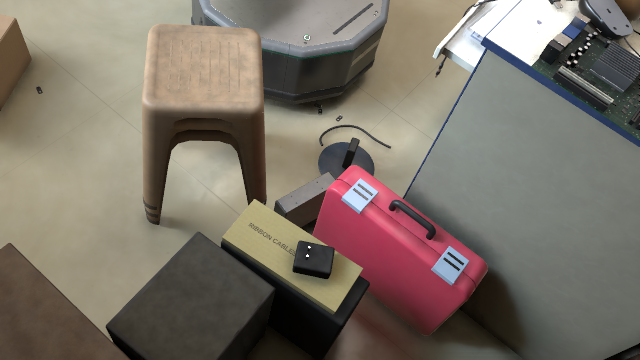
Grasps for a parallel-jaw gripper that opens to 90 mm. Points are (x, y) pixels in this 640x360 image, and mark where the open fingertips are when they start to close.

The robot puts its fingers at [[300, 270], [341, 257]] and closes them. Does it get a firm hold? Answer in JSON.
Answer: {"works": false, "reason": "slips"}

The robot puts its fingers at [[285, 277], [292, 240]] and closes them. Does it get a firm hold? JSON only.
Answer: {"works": false, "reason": "misses"}

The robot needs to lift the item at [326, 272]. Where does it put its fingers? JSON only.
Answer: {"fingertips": [[309, 278], [316, 242]]}

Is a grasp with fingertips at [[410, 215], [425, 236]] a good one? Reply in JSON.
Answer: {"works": false, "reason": "too_narrow"}

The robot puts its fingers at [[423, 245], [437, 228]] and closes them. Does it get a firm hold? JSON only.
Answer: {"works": false, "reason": "off_balance"}

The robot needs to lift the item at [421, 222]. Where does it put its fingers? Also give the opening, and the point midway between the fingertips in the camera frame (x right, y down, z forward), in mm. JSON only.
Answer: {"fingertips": [[413, 236], [416, 208]], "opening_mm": 68, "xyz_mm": [203, 91, 1206]}

